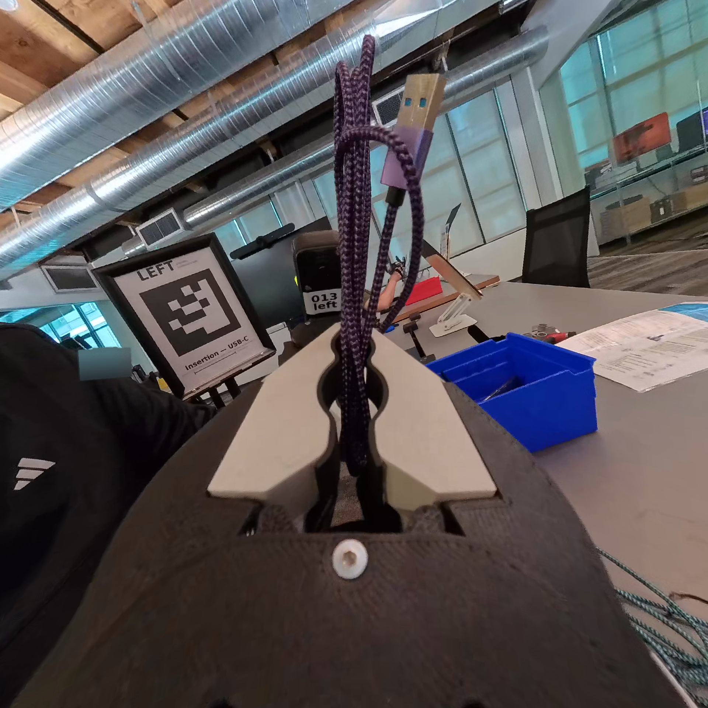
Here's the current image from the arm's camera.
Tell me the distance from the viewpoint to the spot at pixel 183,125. That's 280.0 centimeters.
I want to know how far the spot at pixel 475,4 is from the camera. Looks like 255.5 centimeters.
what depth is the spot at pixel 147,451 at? Looks like 39.4 centimeters.
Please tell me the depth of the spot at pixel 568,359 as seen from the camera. It's 40.1 centimeters away.
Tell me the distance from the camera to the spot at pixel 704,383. It's roughly 39.0 centimeters from the lens.
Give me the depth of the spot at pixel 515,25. Roughly 383.6 centimeters.
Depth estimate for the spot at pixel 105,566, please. About 5.2 centimeters.
